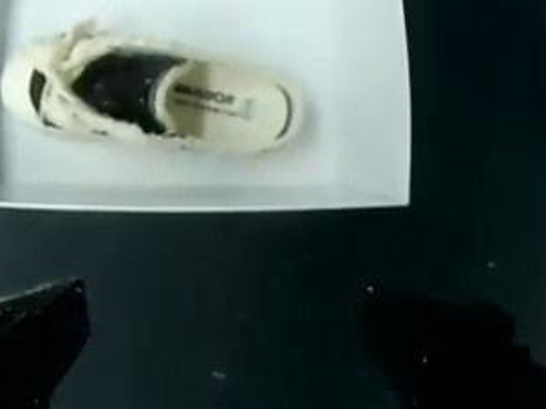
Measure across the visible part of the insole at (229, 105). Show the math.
Physical size ≈ 6.3 cm
Opposite edges: (220, 143), (239, 69)
Size in the image = √((239 − 220)² + (143 − 69)²) = 76 px
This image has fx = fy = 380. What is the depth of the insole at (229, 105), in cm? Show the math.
Distance from the camera = focal length × physical size / size in the image = 380 × 6.3 / 76 = 31.5 cm
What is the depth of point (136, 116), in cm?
27.1
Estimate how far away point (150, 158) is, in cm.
33.9
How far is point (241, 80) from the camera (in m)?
0.312
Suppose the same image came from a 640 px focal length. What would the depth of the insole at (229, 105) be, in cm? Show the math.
Distance from the camera = focal length × physical size / size in the image = 640 × 6.3 / 76 = 53.1 cm
